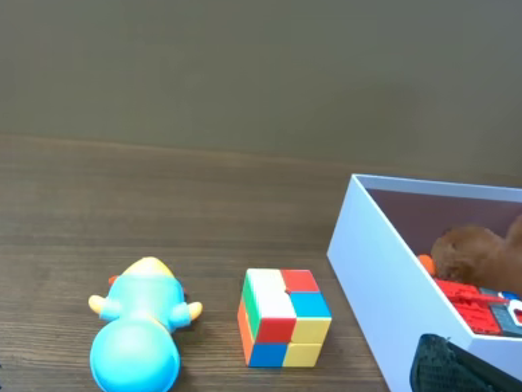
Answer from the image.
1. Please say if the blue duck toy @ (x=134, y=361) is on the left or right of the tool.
Left.
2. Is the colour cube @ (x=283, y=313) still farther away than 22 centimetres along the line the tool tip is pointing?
No.
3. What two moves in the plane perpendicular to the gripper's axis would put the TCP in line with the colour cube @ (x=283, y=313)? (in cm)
5.0 centimetres right / 11.7 centimetres down.
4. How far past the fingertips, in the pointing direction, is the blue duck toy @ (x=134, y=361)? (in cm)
11.1 centimetres.
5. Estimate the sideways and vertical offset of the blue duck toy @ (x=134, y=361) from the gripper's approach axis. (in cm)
4.0 centimetres left / 11.8 centimetres down.
